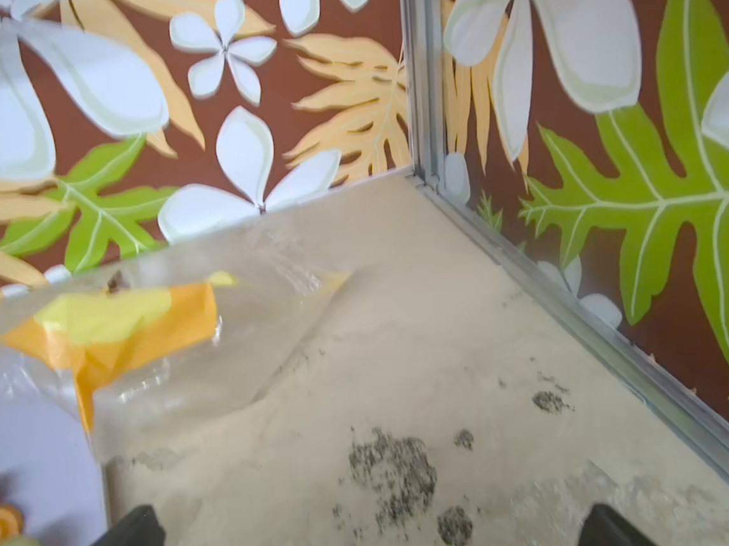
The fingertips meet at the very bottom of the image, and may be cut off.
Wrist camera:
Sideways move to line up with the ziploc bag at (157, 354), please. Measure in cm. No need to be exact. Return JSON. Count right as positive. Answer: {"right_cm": -12}
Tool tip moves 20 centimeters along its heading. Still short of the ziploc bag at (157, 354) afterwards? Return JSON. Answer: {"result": false}
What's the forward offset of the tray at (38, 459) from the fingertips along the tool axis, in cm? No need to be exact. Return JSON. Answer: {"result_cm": 14}
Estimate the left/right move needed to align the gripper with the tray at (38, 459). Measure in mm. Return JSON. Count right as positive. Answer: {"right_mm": -221}
